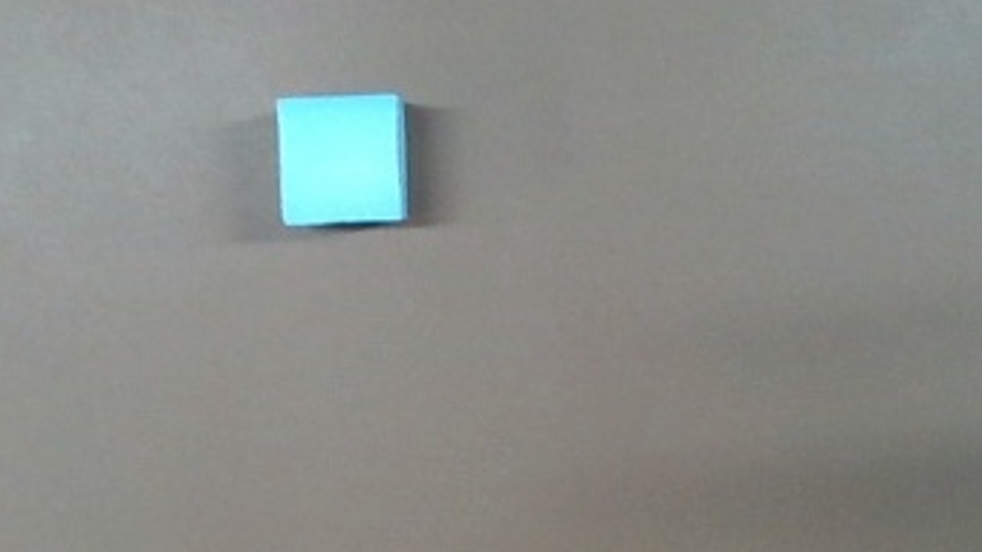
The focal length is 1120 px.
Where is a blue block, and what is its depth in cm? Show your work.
Pixel: (342, 143)
Endpoints: (340, 98), (345, 225)
Apparent span = √((345 − 340)² + (225 − 98)²) = 127 px
Real span ≈ 6.1 cm
Distance = focal length × real span / apparent span = 1120 × 6.1 / 127 = 53.8 cm
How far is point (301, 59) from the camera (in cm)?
59.6
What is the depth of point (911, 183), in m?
0.591
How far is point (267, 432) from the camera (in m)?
0.633
